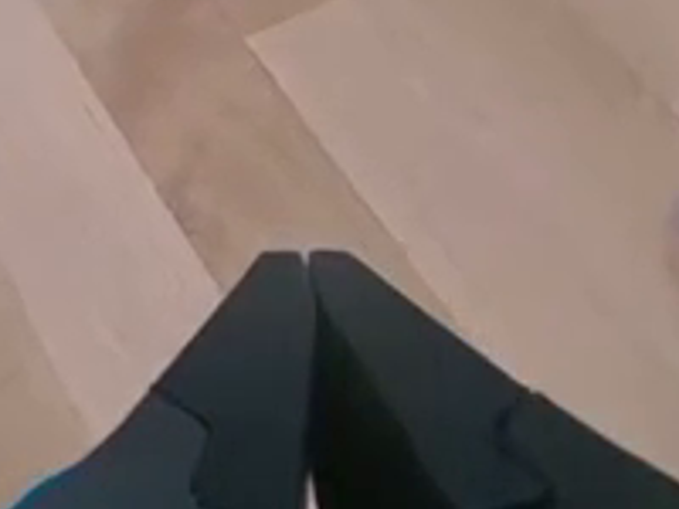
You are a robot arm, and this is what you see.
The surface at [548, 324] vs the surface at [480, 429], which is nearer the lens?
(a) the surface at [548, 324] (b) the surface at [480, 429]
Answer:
b
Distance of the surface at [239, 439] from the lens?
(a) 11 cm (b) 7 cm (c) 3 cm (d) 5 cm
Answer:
b
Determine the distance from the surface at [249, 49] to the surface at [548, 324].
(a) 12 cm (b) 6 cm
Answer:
a
